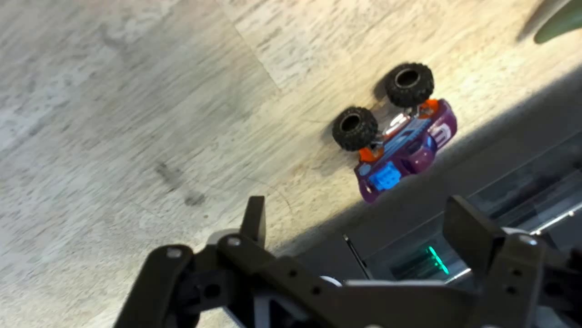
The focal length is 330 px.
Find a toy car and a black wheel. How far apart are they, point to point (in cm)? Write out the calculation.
Toy car: pixel (398, 148), depth: about 20.2 cm
Black wheel: pixel (354, 130), depth: about 20.7 cm
Offset in the image plane: about 2.8 cm
Depth offset = 20.7 - 20.2 = 0.5 cm
Straight-line distance = sqrt(offset in the image plane^2 + depth offset^2) = sqrt(2.8^2 + 0.5^2) = 2.8 cm
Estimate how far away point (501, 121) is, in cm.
27.5
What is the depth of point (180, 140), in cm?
18.8
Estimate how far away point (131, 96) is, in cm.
16.1
